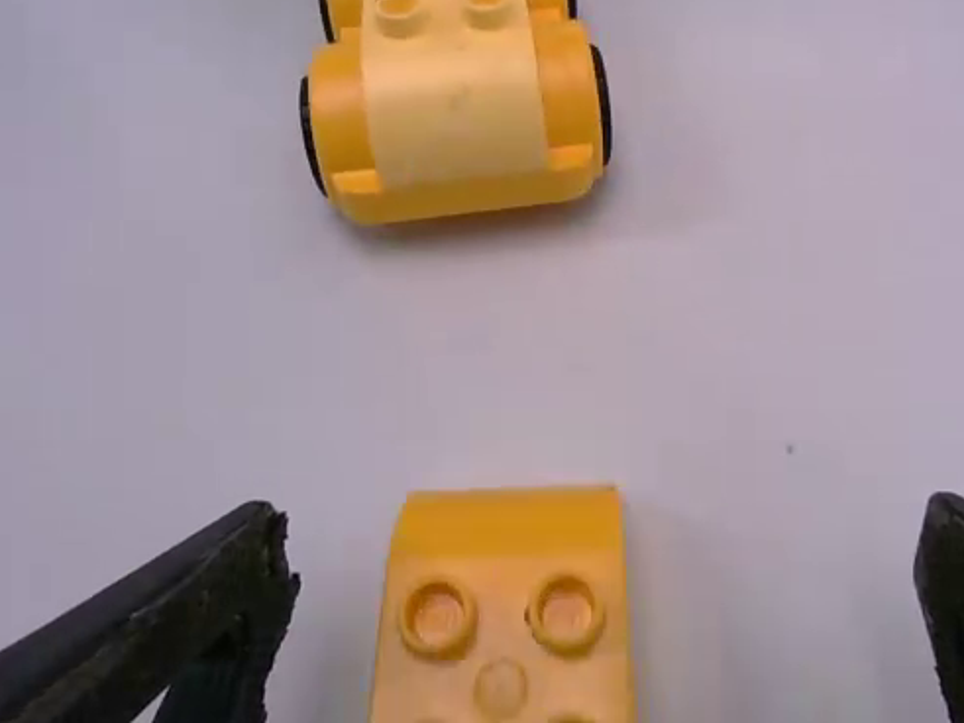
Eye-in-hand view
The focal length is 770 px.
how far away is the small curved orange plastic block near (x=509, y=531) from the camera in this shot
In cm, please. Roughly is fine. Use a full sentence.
Along the camera's viewing axis, the small curved orange plastic block is 10 centimeters out.
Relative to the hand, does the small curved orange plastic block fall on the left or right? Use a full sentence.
To grasp the small curved orange plastic block, the jaws have to slide left.
